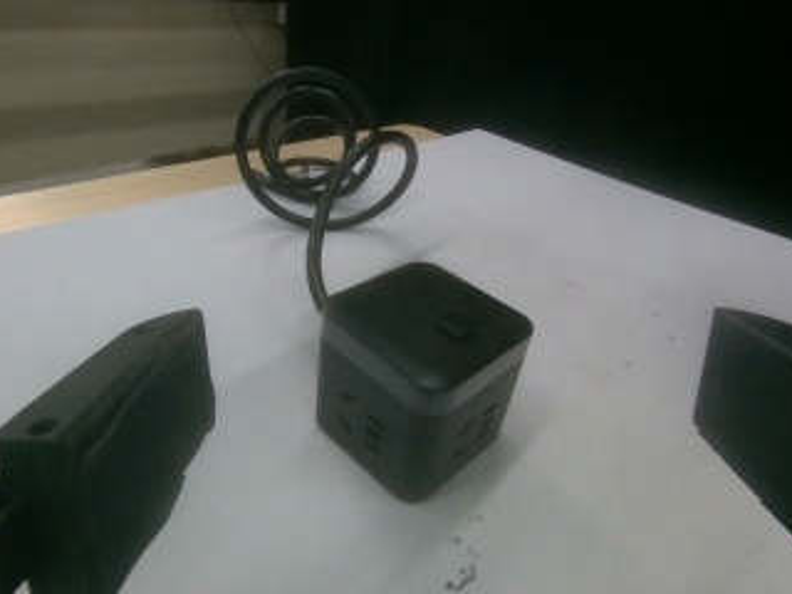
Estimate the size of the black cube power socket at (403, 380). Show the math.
True size ≈ 7.7 cm
Edge pixels: (358, 460), (461, 280)
Apparent size = √((461 - 358)² + (460 - 280)²) = 207 px
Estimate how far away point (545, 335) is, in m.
0.288
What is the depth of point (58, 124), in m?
1.284
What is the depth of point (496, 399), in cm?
19.6
